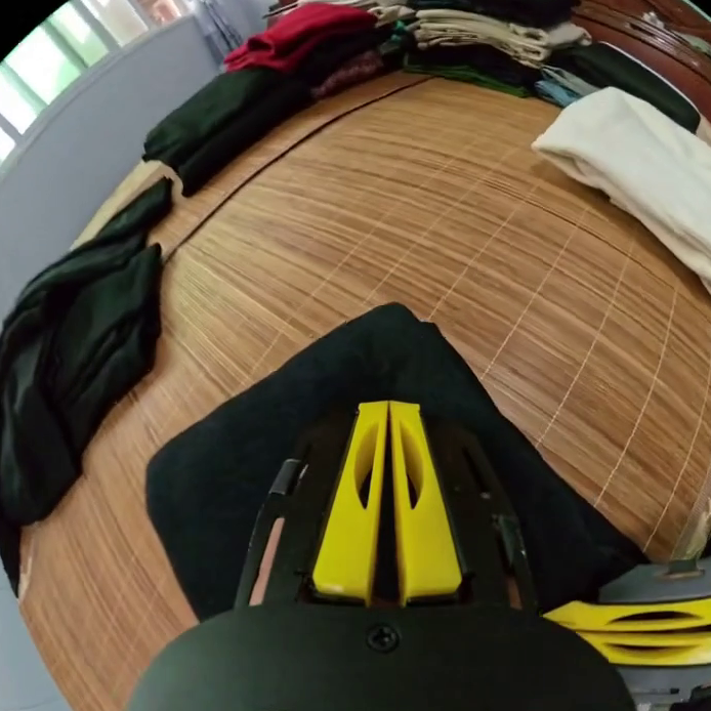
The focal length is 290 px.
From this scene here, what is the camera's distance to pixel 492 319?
0.256 metres

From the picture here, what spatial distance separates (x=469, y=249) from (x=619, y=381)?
205mm

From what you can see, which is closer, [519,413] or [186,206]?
[519,413]

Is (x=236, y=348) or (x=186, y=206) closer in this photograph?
(x=236, y=348)

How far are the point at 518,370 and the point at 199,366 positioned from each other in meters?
0.349

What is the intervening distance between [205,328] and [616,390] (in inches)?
18.16

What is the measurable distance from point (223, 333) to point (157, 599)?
13.66 inches

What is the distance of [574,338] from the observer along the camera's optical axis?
8.90 inches

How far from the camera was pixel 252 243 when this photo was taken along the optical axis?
391mm

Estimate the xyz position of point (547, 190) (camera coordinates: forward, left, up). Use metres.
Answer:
(0.312, -0.250, 0.241)

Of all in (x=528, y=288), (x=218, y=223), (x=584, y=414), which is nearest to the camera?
(x=584, y=414)

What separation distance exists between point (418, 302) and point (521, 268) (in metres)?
0.119

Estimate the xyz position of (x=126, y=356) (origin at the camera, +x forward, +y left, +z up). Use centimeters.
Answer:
(33.3, 31.6, 1.5)

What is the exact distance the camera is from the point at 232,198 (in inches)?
18.36

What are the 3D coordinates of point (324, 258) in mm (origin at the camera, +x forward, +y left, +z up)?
(340, 38, 116)

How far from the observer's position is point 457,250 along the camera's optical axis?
298 millimetres

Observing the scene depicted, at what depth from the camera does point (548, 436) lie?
19.8 centimetres

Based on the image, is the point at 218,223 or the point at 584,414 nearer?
the point at 584,414

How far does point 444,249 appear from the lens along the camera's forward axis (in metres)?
0.303

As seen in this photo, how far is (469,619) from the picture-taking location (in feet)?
0.124

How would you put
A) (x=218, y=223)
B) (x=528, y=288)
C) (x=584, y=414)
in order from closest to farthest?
(x=584, y=414) → (x=528, y=288) → (x=218, y=223)

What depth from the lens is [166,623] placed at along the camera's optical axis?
20.5cm

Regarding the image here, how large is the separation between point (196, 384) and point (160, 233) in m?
0.405
